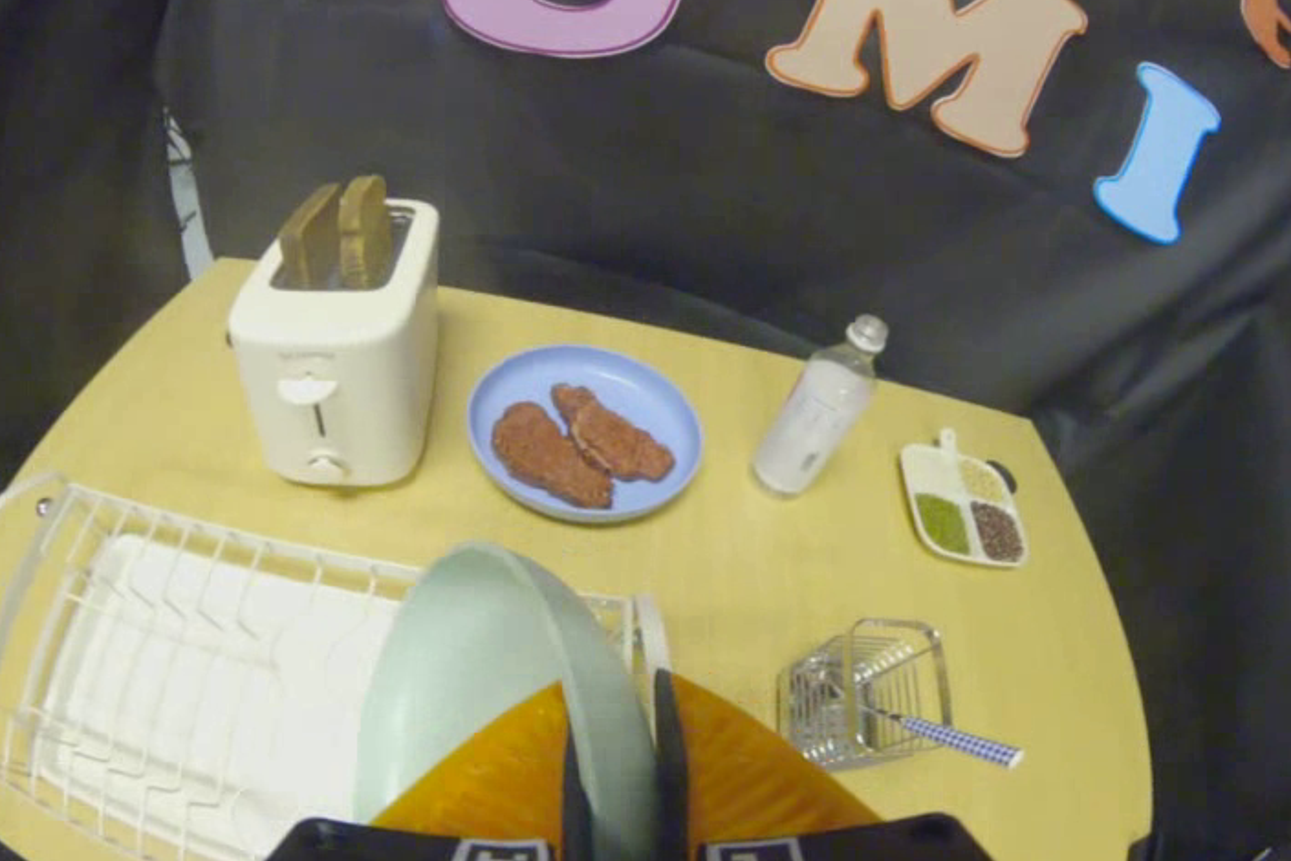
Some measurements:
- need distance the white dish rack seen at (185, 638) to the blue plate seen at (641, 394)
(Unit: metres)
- About 0.460 metres.
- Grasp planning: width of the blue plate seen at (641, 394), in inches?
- About 8.0 inches.
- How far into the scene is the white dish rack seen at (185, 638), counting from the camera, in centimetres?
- About 29.7 centimetres.
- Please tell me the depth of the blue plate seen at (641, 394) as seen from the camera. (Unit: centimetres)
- About 57.3 centimetres.
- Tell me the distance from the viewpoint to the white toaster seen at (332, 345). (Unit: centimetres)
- About 32.7 centimetres.
